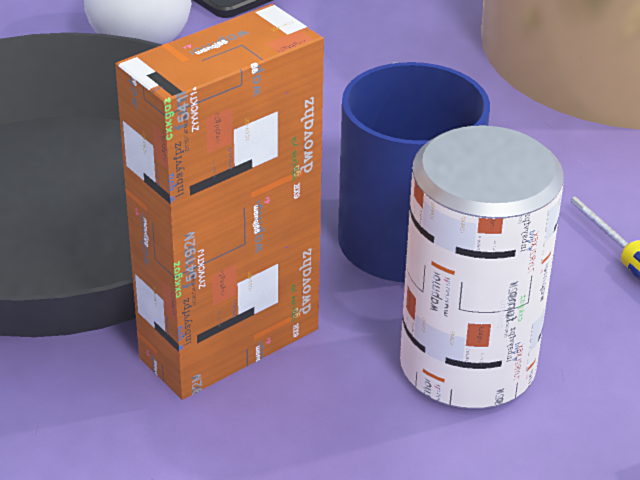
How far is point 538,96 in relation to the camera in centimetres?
91.5

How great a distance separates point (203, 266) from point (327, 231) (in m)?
0.15

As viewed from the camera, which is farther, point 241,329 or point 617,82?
point 617,82

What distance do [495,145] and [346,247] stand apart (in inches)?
5.83

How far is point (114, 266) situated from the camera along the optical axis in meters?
0.78

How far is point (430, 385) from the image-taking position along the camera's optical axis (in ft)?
2.32

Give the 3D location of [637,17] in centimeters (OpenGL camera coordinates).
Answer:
(17.9, 12.5, -84.9)

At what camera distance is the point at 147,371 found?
0.73 m

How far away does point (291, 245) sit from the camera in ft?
2.32

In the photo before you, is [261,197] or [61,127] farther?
[61,127]

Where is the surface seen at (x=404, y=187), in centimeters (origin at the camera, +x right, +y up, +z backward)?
(4.2, 2.6, -74.6)

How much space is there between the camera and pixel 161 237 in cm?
66.0

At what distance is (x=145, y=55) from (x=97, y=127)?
0.839 feet

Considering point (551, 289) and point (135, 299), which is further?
point (551, 289)

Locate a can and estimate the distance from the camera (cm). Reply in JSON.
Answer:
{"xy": [478, 264], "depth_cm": 65.2}

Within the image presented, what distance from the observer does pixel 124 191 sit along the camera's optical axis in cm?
83.4

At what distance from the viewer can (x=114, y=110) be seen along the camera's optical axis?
0.89 m

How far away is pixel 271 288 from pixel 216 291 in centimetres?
3.4
